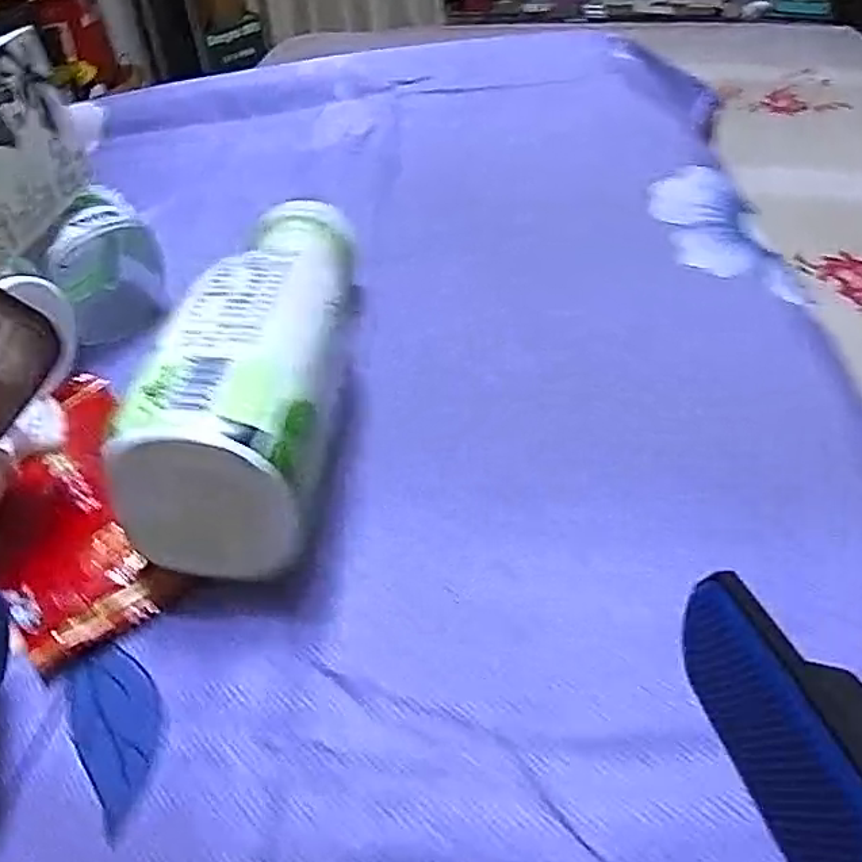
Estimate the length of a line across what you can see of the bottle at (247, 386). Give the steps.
Real size ≈ 5.5 cm
Edge pixels: (139, 366), (341, 405)
Apparent size = sqrt((341 - 139)^2 + (405 - 366)^2) = 206 px
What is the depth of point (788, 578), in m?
0.19
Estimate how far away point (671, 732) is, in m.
0.16
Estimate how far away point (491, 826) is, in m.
0.16
